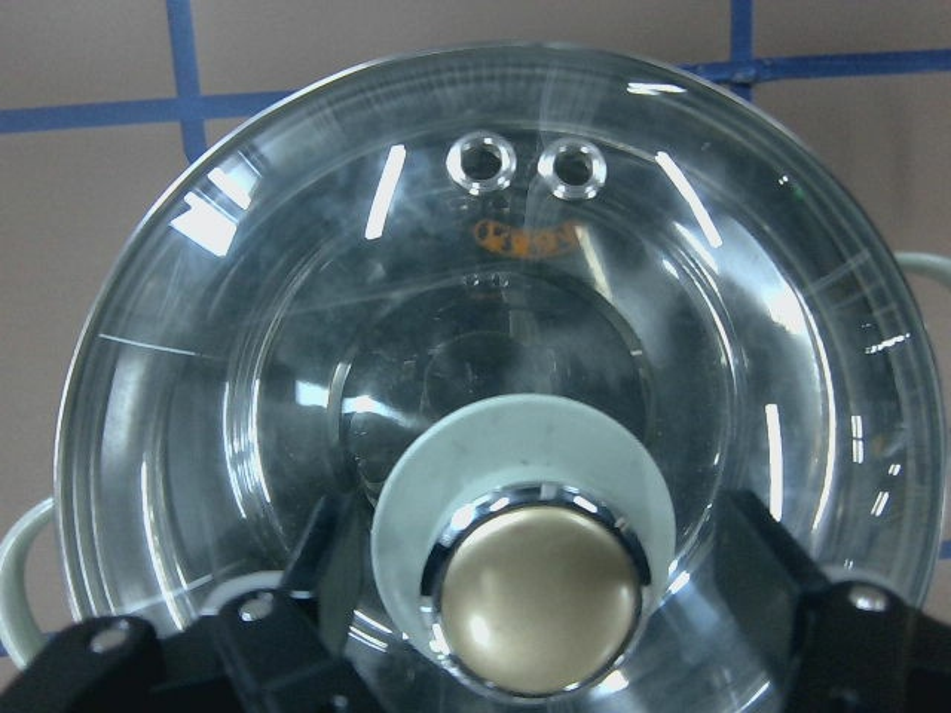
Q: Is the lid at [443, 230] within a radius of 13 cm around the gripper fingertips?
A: yes
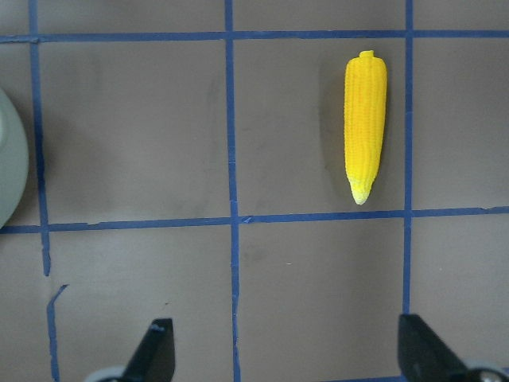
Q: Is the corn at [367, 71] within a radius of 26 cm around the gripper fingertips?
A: no
